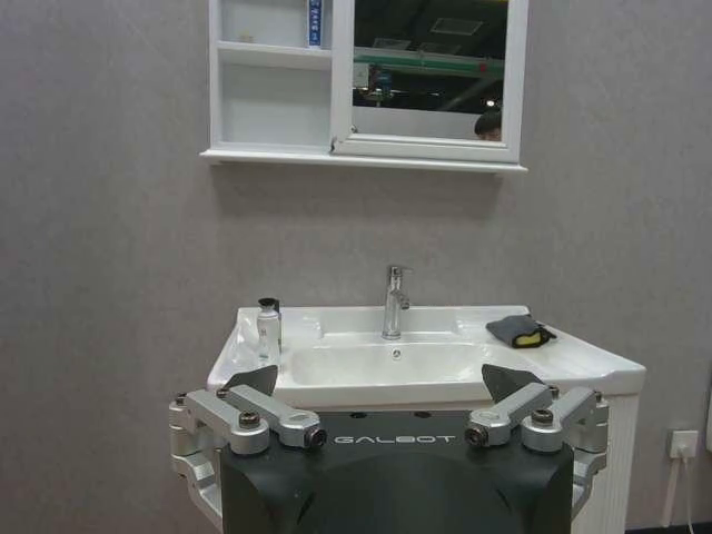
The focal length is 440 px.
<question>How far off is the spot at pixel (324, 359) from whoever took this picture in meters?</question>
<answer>1.042</answer>
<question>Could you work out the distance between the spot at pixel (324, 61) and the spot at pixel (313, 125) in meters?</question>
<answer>0.148</answer>
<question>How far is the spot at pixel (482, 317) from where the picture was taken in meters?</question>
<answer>1.210</answer>
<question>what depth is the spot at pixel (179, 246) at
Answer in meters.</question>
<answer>1.093</answer>
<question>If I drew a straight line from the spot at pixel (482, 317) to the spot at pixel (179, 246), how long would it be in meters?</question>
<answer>0.819</answer>
